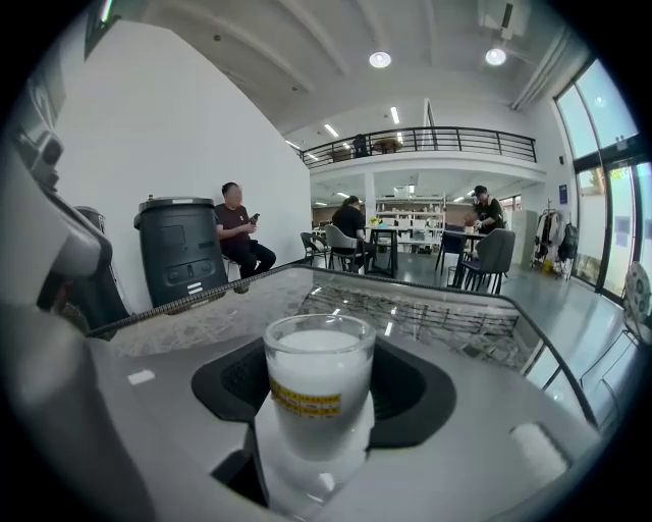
i need the depth for point 357,215
(Unit: cm) Just the number.

166

How far is point 437,244 from me, looking through this camera? (Unit: cm) Just the number.

336

Tell me if point 457,207 is nearer to the camera than 880 cm.

yep

Q: distance between point 279,202 and point 357,215? (Unit: cm) Just the number.

132

Check whether the distance from the camera to point 439,229 exceeds 800 cm.

nope

How far away does point 218,212 sit from the point where this was shot? (Unit: cm) Just the number.

133

Looking at this photo, what's the depth of point 411,246? (Unit: cm) Just the number.

384

